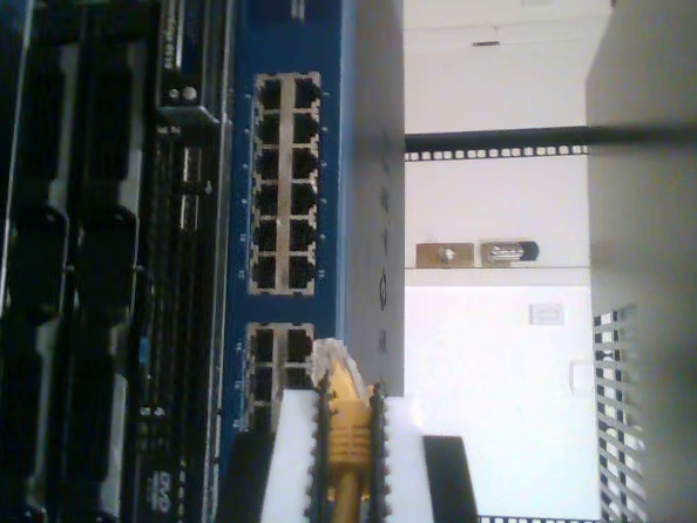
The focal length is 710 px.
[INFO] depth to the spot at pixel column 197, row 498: 0.257 m
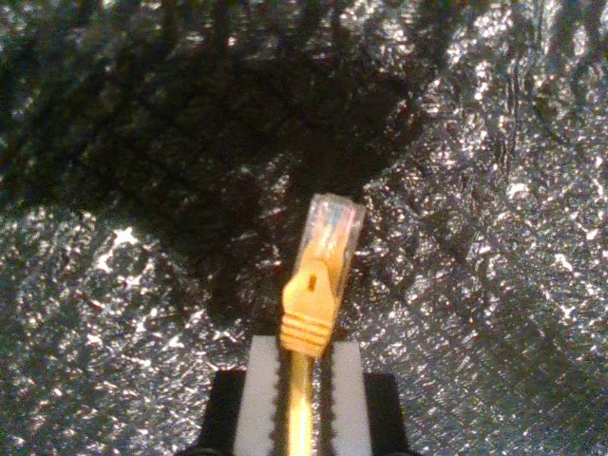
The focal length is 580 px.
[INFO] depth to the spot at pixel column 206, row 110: 0.122 m
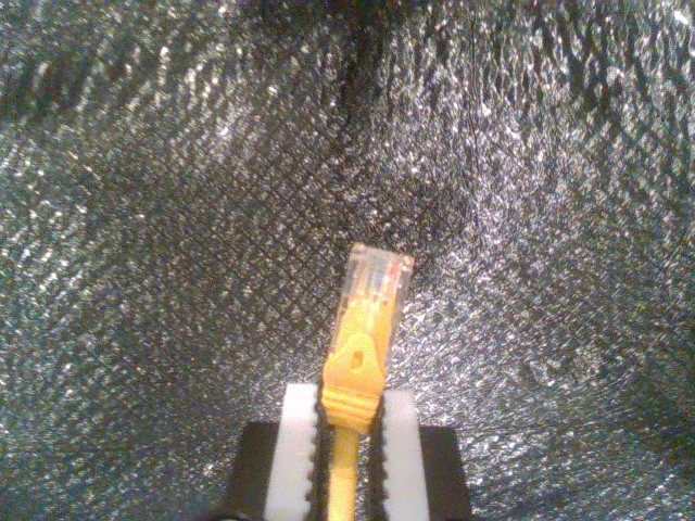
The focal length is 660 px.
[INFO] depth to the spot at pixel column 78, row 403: 0.350 m
